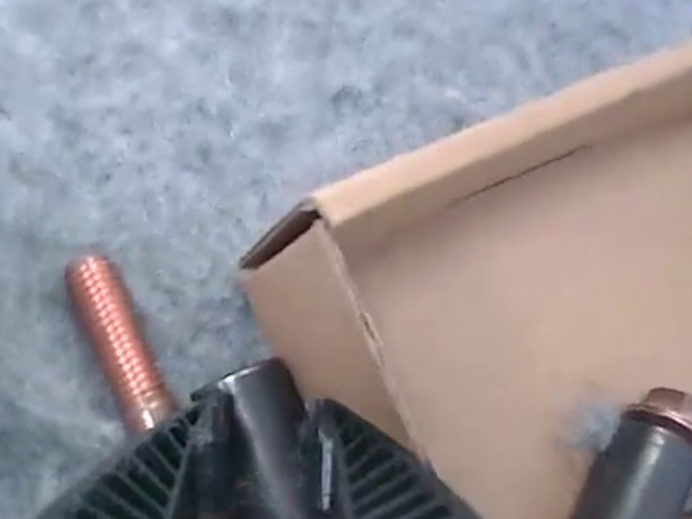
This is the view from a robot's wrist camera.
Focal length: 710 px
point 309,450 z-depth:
12 centimetres.
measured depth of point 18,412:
12 centimetres.
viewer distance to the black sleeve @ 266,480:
12 centimetres.
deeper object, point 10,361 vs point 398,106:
Point 398,106.
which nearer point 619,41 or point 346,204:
Point 346,204.
